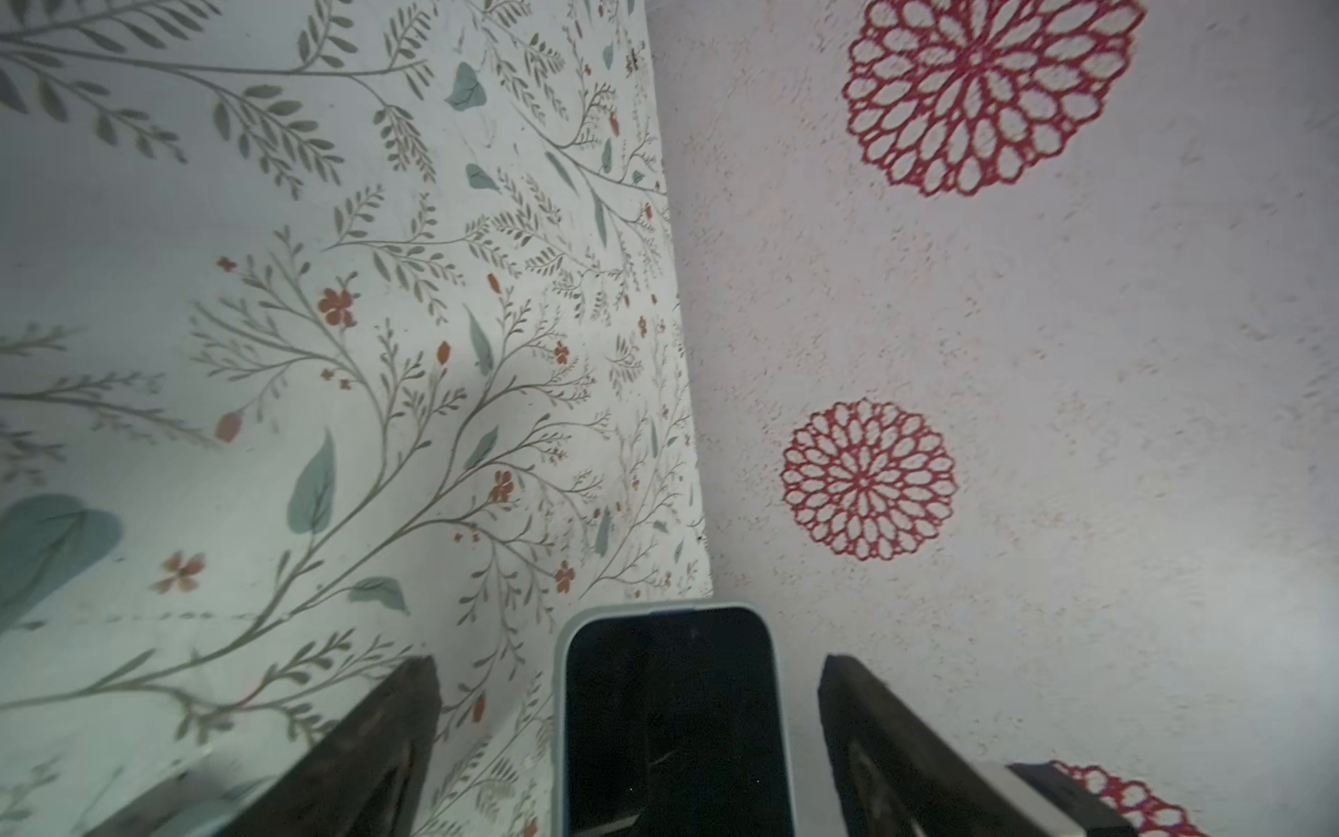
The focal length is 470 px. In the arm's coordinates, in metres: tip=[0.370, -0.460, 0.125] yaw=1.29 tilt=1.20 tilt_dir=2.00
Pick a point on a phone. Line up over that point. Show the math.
Phone: pixel (671, 730)
Where the gripper would land: (281, 626)
Gap right in the image ≈ 0.058 m
Gap up in the image ≈ -0.030 m
Image right, in the arm's axes = (cos(yaw), sin(yaw)) = (cos(1.29), sin(1.29)) = (0.277, 0.961)
Image up, in the arm's axes = (-sin(yaw), cos(yaw)) = (-0.961, 0.277)
Move = gap right × image right + gap up × image up = 0.058 × (0.277, 0.961) + (-0.030) × (-0.961, 0.277) = (0.045, 0.047) m
Goal = tip + move = (0.370, -0.460) + (0.045, 0.047) = (0.415, -0.413) m
Distance to move = √(0.045² + 0.047²) = 0.065 m
Lined up before the move (within 0.02 m)? 0.065 ≥ 0.02, so no
